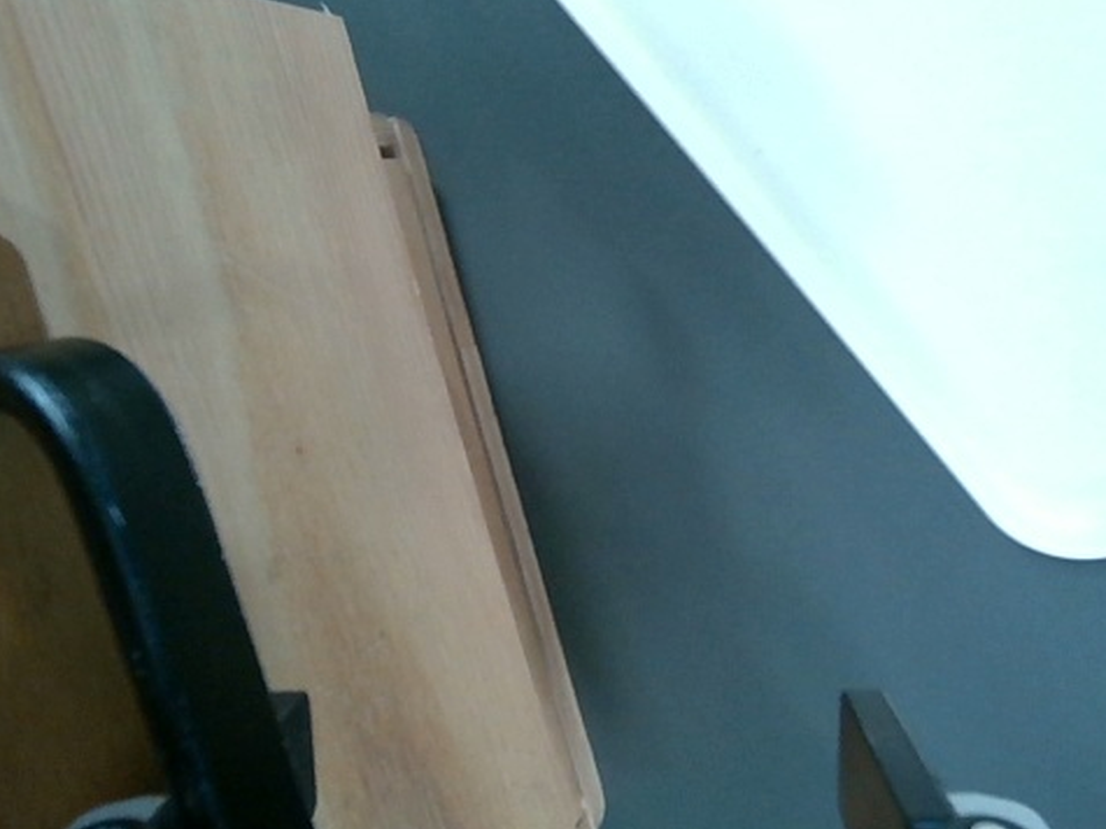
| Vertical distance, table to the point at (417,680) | 19.7 centimeters |
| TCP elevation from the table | 21.1 centimeters |
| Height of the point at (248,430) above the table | 21.8 centimeters |
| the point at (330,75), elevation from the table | 16.5 centimeters |
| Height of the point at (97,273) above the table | 23.7 centimeters |
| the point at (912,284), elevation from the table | 0.0 centimeters |
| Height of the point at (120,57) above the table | 21.9 centimeters |
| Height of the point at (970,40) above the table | 0.0 centimeters |
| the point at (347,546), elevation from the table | 20.4 centimeters |
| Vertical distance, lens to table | 33.0 centimeters |
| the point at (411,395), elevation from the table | 17.0 centimeters |
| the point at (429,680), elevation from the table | 19.4 centimeters |
